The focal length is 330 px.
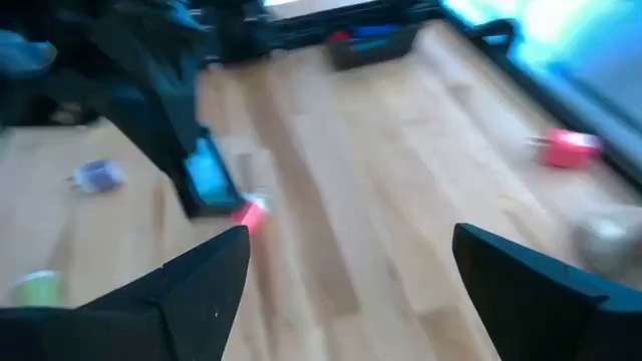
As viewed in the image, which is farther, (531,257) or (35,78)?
(35,78)

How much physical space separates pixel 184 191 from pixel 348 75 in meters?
0.385

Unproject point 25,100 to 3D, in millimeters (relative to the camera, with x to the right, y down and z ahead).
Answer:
(-180, -47, 192)

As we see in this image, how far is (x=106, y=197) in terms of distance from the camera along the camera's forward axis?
1.266 ft

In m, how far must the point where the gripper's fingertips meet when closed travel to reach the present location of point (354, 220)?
0.243

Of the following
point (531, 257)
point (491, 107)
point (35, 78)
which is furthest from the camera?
point (491, 107)

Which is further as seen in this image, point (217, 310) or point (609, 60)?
point (609, 60)

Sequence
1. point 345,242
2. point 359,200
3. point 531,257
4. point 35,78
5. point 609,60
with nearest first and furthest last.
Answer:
point 531,257 → point 35,78 → point 345,242 → point 359,200 → point 609,60

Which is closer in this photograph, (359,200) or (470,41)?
(359,200)

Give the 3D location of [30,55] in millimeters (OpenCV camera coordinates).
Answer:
(-166, -69, 180)

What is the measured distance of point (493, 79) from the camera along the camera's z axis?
485mm

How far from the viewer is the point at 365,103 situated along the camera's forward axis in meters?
0.467

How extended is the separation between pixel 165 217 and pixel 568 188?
1.476ft

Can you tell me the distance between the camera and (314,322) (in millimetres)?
287

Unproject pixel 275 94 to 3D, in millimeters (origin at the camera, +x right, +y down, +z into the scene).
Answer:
(-79, -128, 492)

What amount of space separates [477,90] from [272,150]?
1.006 feet

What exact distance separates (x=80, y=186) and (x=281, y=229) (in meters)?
0.264

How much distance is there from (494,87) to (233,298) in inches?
19.52

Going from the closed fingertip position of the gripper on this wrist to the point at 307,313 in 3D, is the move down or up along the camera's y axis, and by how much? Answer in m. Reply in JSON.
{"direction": "down", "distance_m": 0.101}

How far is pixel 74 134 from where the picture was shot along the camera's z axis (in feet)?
1.500

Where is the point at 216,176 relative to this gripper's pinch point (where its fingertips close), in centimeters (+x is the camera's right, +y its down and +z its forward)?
(-7.5, -2.0, 8.0)

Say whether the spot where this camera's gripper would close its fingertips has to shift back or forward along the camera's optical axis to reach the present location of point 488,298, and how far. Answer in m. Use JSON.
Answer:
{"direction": "back", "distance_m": 0.021}

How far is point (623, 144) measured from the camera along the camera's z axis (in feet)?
1.231

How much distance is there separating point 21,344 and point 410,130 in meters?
0.425

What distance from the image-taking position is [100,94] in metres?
0.183

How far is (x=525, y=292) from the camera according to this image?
2.94 inches

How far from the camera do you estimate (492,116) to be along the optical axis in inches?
17.18
